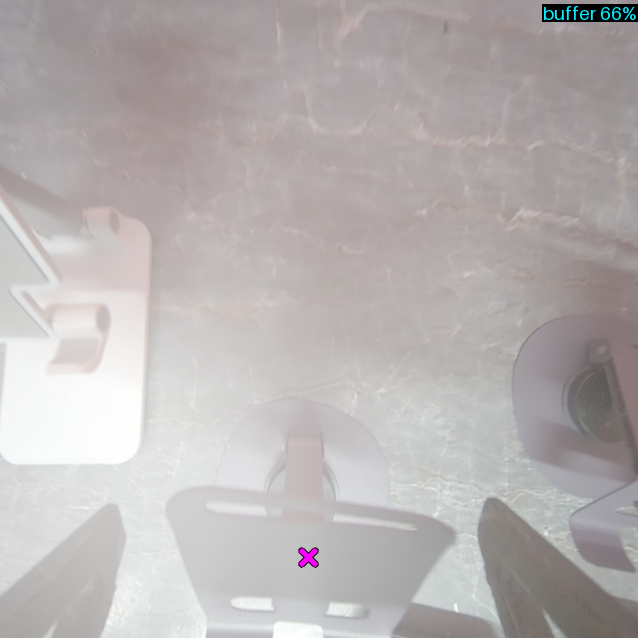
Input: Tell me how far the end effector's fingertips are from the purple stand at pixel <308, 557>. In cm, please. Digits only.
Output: 1.5
